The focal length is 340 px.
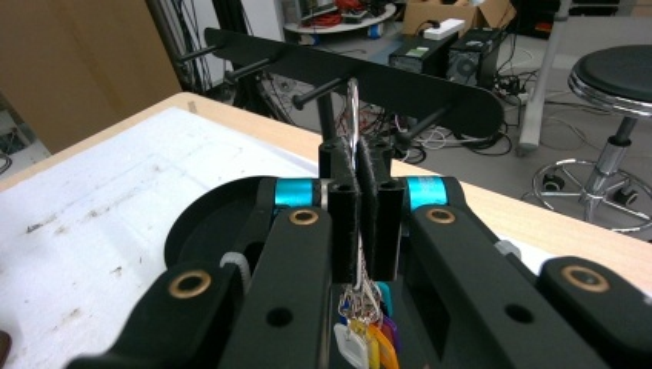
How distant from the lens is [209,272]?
0.061m

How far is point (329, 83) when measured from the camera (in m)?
0.191

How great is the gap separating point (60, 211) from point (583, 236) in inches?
24.00

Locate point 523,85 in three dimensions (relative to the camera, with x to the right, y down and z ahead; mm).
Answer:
(1015, -506, 1703)

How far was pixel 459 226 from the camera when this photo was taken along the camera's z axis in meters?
0.071

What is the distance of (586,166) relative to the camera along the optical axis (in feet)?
4.053

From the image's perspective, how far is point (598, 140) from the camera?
1383 millimetres

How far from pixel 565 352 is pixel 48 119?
1.984 m

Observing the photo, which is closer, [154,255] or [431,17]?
[154,255]

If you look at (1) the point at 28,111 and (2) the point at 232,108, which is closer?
(2) the point at 232,108

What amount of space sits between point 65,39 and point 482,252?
1921 millimetres

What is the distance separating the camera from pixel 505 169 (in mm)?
1327

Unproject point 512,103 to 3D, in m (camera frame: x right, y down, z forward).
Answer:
(0.946, -0.406, 1.681)

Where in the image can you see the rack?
(362,82)

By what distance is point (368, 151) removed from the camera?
106 mm

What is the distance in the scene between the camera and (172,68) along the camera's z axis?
1856 mm

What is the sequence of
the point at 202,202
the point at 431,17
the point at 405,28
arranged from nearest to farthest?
1. the point at 202,202
2. the point at 431,17
3. the point at 405,28

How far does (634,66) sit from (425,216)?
39.87 inches
